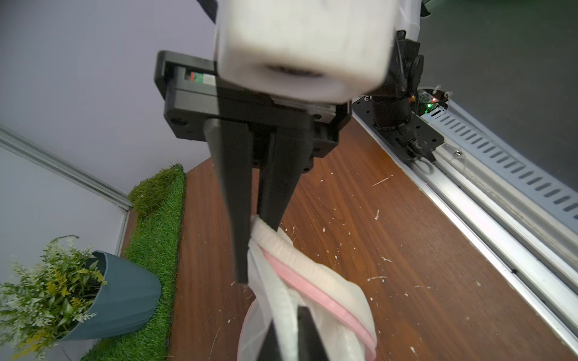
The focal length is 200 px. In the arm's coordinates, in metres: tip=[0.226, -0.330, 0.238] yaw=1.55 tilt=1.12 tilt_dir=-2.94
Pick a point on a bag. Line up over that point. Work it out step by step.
Bag: at (312, 281)
Going straight down, the gripper lands at: (289, 311)
Offset right in the image ≈ 0.012 m
Offset up in the image ≈ 0.011 m
Image right, in the arm's axes = (cos(yaw), sin(yaw)) = (cos(1.55), sin(1.55)) = (0.021, 1.000)
Image up, in the arm's axes = (-sin(yaw), cos(yaw)) = (-1.000, 0.021)
Move = offset right × image right + offset up × image up = 0.012 × (0.021, 1.000) + 0.011 × (-1.000, 0.021) = (-0.011, 0.012) m
Target = tip + move = (0.226, -0.330) + (-0.011, 0.012) = (0.215, -0.318) m
Length of the move = √((-0.011)² + 0.012²) = 0.016 m
Lined up before moving (within 0.02 m)? 0.016 < 0.02, so yes
